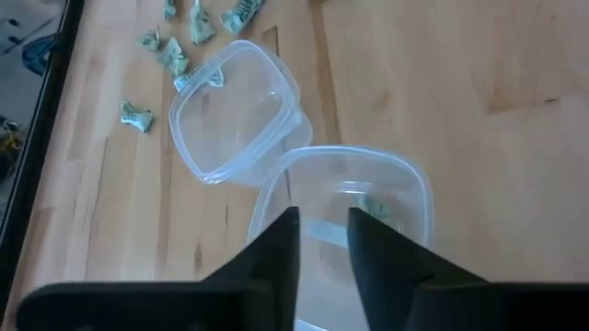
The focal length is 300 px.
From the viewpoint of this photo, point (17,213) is 0.36 meters away.
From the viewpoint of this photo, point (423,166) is 0.18 meters away.
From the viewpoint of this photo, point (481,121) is 0.17 meters away.
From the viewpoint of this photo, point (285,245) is 0.07 meters away.
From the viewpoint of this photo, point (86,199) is 0.32 meters away.
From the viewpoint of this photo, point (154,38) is 0.35 meters away.
